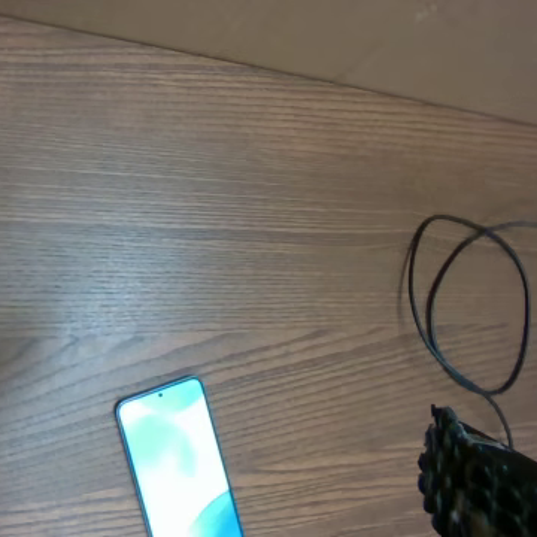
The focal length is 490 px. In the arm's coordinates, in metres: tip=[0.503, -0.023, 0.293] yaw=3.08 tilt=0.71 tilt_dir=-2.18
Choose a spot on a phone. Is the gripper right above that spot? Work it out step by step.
Phone: at (163, 416)
Going straight down, the gripper lands at: (35, 359)
Gap right in the image ≈ 0.099 m
Gap up in the image ≈ -0.046 m
Image right, in the arm's axes = (cos(yaw), sin(yaw)) = (cos(3.08), sin(3.08)) = (-0.998, 0.062)
Image up, in the arm's axes = (-sin(yaw), cos(yaw)) = (-0.062, -0.998)
Move = gap right × image right + gap up × image up = 0.099 × (-0.998, 0.062) + (-0.046) × (-0.062, -0.998) = (-0.096, 0.052) m
Target = tip + move = (0.503, -0.023) + (-0.096, 0.052) = (0.407, 0.029) m
Distance to move = √((-0.096)² + 0.052²) = 0.109 m
Lined up (within 0.02 m)? 0.109 ≥ 0.02, so no
